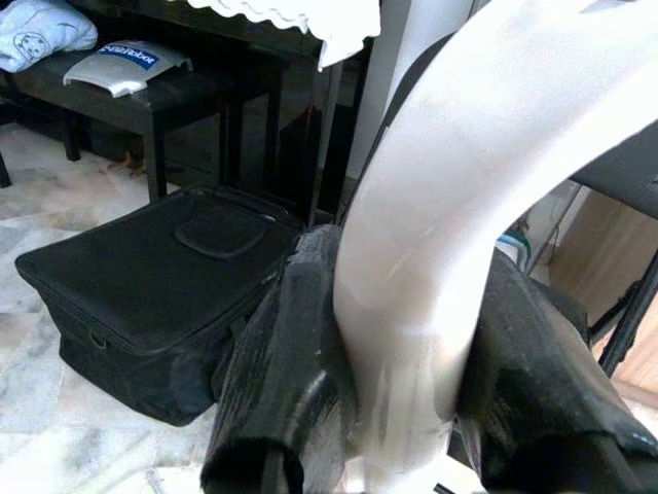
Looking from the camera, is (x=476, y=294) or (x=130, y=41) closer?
(x=476, y=294)

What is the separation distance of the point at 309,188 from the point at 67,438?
690mm

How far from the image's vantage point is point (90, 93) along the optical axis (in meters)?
0.86

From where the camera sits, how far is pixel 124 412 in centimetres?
79.3

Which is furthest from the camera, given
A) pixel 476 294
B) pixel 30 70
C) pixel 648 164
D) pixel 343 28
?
pixel 30 70

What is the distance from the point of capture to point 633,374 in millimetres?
972

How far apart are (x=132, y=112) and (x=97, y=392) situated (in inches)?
22.45

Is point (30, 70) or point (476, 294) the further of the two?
point (30, 70)

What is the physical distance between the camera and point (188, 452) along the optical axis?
755mm

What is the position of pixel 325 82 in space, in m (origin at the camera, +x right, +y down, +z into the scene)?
(-0.004, -0.317, 0.853)

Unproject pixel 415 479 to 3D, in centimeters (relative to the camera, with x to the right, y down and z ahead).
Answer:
(1.7, 4.5, 7.7)

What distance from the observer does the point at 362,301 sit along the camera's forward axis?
0.06 meters

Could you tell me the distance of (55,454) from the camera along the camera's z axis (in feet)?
2.36

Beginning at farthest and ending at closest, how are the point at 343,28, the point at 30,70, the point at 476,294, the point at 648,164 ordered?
the point at 30,70, the point at 343,28, the point at 648,164, the point at 476,294

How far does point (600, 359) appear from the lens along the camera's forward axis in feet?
1.84

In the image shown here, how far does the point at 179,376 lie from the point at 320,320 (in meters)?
0.72

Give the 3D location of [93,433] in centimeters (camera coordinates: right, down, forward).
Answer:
(-42.6, 35.7, 75.5)

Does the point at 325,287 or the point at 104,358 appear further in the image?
the point at 104,358

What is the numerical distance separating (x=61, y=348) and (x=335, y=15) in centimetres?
83.1

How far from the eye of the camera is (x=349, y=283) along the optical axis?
62 millimetres

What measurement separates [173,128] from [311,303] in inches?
39.28

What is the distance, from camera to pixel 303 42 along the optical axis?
2.438 ft

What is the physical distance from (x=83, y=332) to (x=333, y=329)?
817 millimetres
